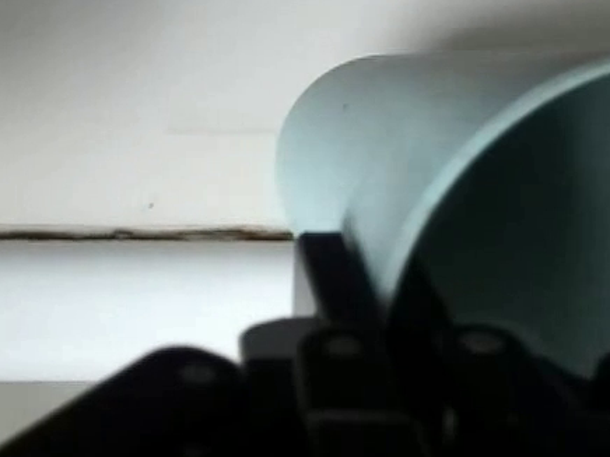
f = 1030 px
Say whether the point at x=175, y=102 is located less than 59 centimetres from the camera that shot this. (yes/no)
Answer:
yes
